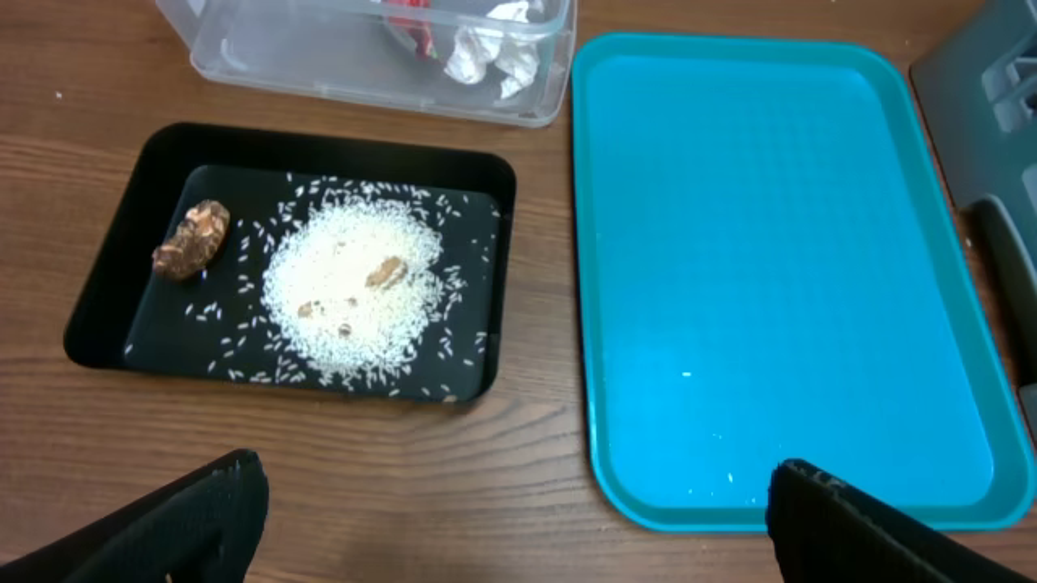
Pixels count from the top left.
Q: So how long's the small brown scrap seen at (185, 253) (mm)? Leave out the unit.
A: 62
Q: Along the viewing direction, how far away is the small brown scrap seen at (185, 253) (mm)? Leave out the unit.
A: 356
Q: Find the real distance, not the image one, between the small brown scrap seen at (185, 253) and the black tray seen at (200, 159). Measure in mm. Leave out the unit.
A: 92
